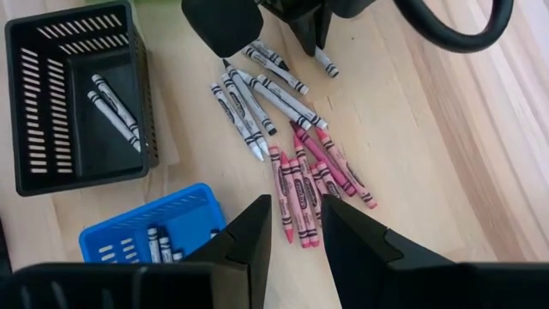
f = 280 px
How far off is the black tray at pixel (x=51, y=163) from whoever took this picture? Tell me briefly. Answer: The camera is separated from the black tray at pixel (x=51, y=163) by 25.5 cm.
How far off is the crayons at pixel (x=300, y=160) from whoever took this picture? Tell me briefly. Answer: The camera is separated from the crayons at pixel (x=300, y=160) by 26.4 cm.
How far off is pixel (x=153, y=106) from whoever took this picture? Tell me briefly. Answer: The camera is separated from pixel (x=153, y=106) by 28.3 cm.
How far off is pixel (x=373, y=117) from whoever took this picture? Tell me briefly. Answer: The camera is separated from pixel (x=373, y=117) by 27.1 cm.
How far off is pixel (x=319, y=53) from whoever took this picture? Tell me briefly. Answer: The camera is separated from pixel (x=319, y=53) by 27.1 cm.
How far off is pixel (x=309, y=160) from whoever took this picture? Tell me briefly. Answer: The camera is separated from pixel (x=309, y=160) by 26.8 cm.
